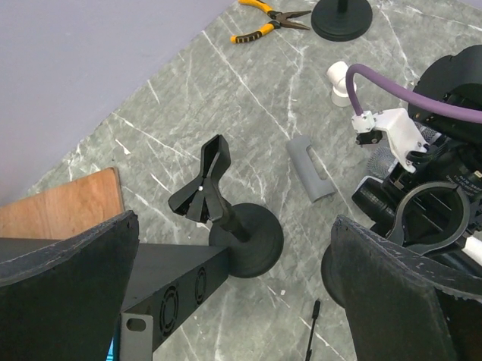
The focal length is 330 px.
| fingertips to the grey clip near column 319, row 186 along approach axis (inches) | 9 |
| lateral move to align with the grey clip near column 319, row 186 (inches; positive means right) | 4 |
